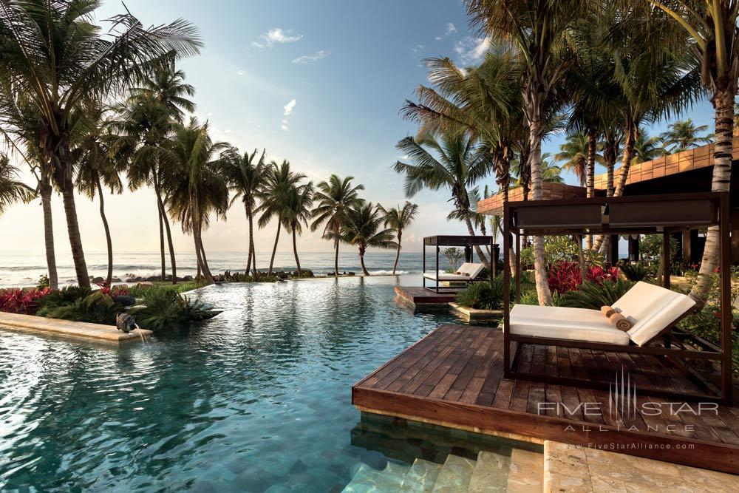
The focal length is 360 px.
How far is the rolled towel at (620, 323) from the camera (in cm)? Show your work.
Edges: (612, 314), (628, 330)
True span ≈ 22.3 cm
Span in pixels = √((628 − 612)² + (330 − 314)²) = 23 px
Distance = focal length × true span / span in pixels = 360 × 22.3 / 23 = 349.0 cm
